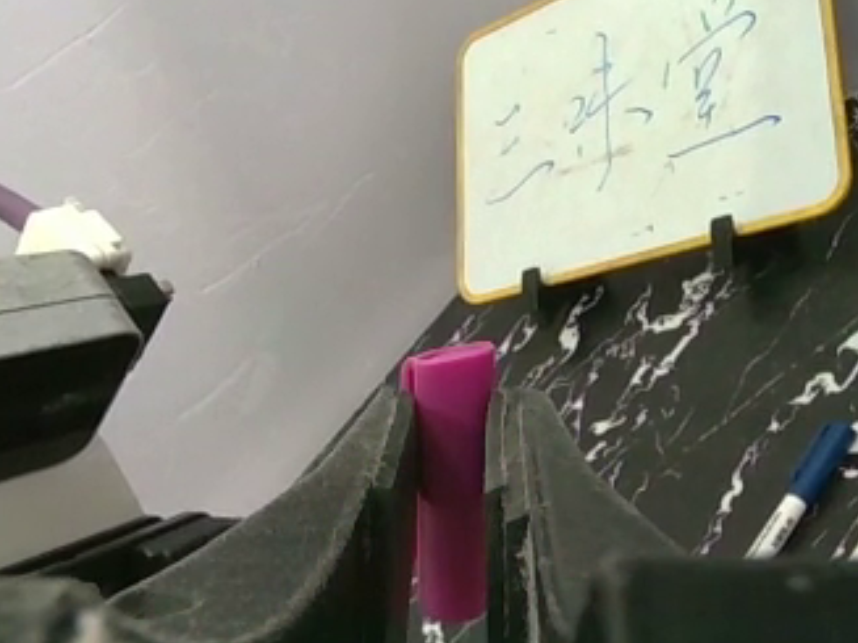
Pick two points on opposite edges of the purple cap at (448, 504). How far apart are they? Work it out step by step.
Physical span ≈ 4.0 cm
Edge pixels: (448, 347), (448, 620)
Span in pixels = 620 − 347 = 273 px
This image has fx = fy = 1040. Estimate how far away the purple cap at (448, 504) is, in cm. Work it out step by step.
Depth = focal length × physical span / span in pixels = 1040 × 4.0 / 273 = 15.2 cm
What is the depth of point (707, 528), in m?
0.473
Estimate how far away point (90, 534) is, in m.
0.211
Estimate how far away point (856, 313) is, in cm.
51.4
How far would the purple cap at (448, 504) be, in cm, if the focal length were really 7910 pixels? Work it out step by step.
Depth = focal length × physical span / span in pixels = 7910 × 4.0 / 273 = 115.9 cm
